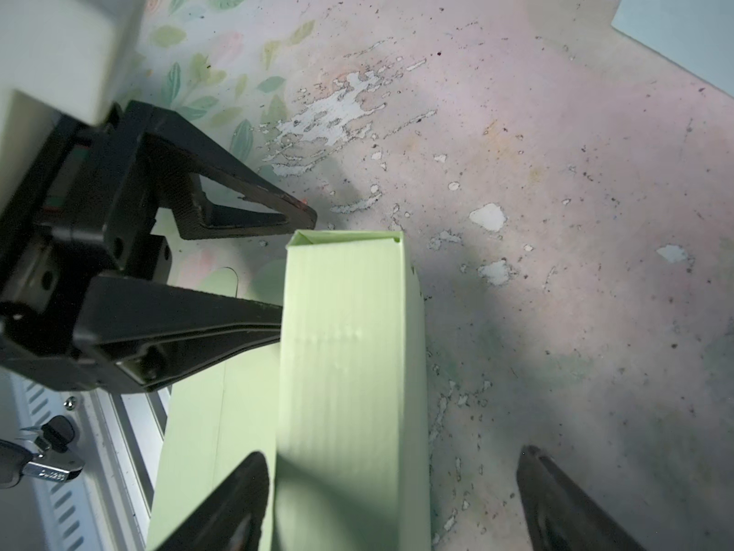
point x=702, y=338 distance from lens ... 14.9 cm.
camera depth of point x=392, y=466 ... 8.8 cm.
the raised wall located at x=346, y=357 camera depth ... 9.7 cm.
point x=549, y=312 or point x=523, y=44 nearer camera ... Point x=549, y=312.
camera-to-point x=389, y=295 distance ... 10.1 cm.
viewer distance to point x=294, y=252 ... 10.8 cm.
